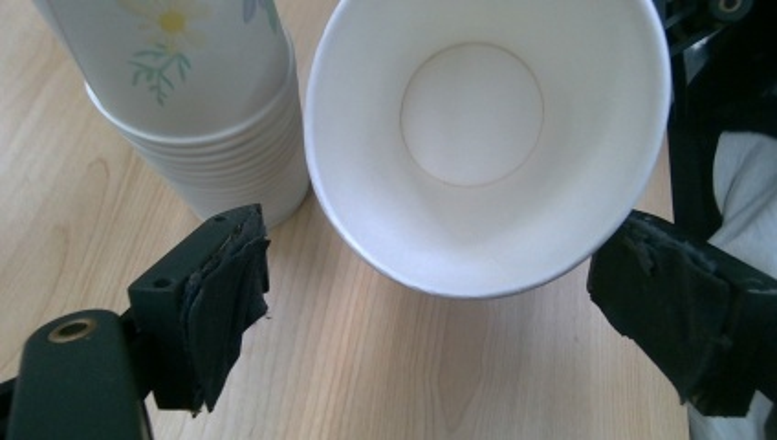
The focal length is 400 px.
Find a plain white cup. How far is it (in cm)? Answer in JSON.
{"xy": [486, 110], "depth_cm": 9.9}
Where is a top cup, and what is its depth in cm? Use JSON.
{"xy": [182, 59], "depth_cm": 10.8}
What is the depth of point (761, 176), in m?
0.272
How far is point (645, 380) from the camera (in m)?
0.216
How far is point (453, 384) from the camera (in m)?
0.205
